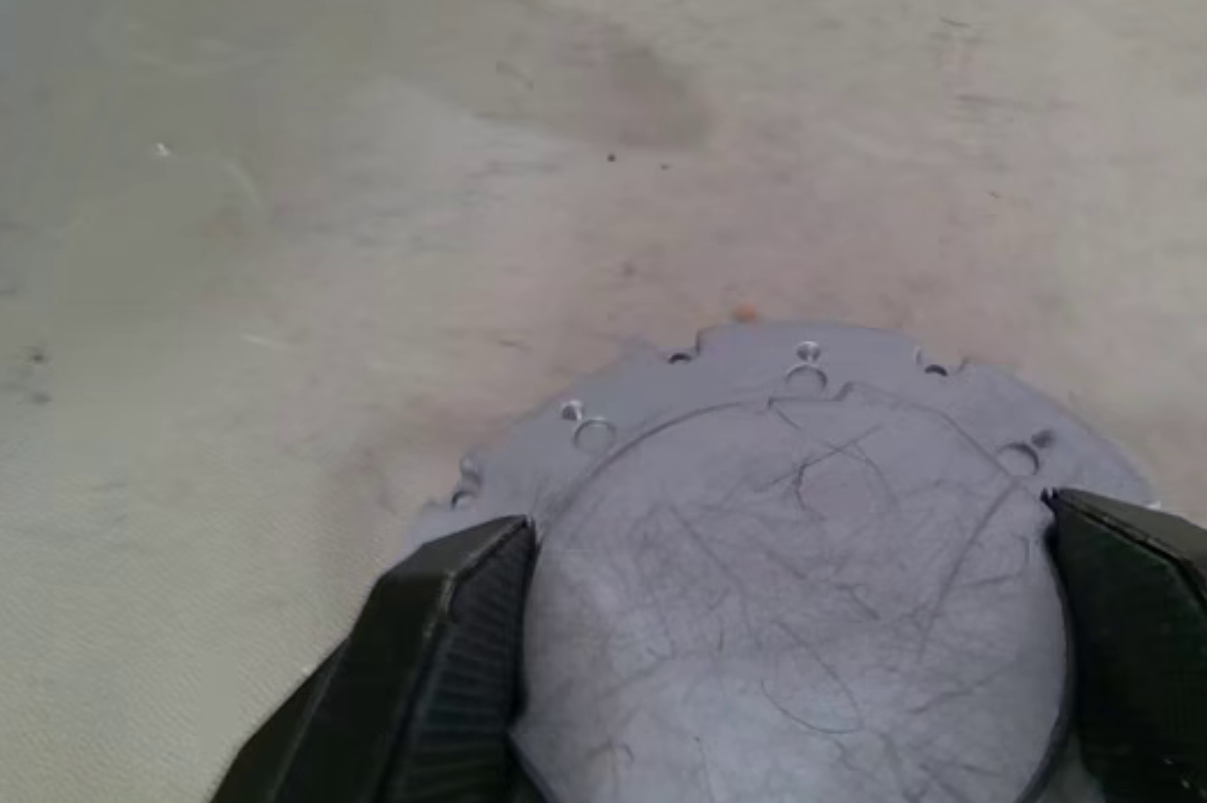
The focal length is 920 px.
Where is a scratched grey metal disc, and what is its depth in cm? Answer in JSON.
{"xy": [792, 728], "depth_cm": 8.5}
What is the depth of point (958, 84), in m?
0.157
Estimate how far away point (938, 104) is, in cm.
15.5
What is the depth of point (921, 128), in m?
0.154
